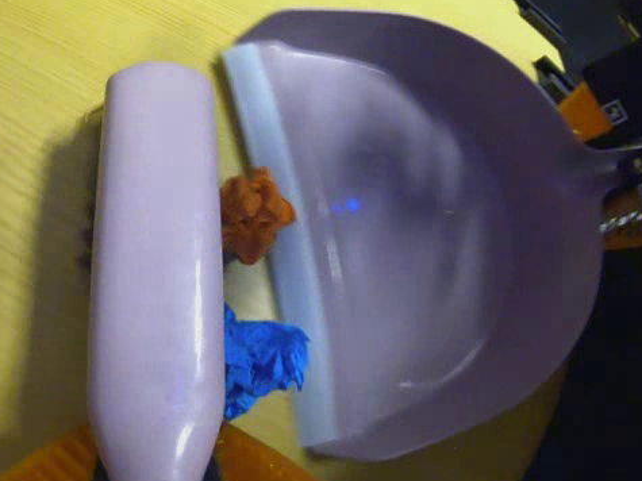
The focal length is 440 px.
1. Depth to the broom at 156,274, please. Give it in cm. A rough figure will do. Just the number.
10
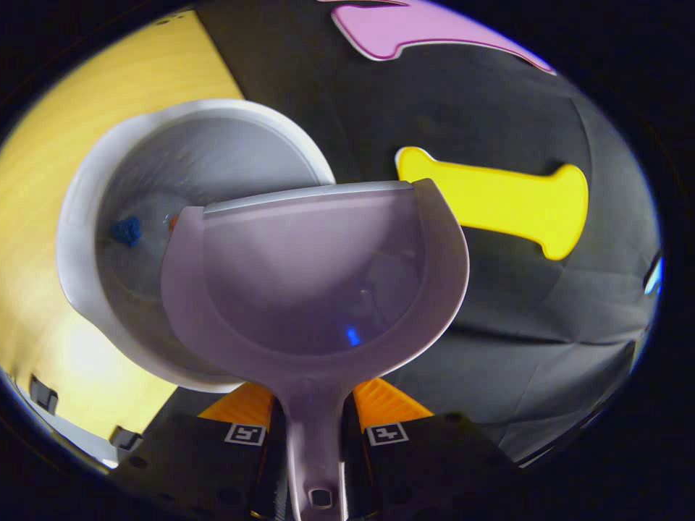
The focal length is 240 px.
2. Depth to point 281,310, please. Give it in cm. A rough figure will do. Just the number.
14
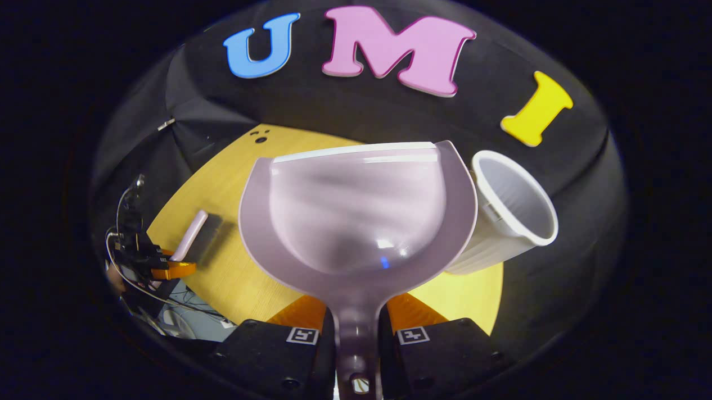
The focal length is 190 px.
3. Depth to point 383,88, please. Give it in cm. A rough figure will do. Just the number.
40
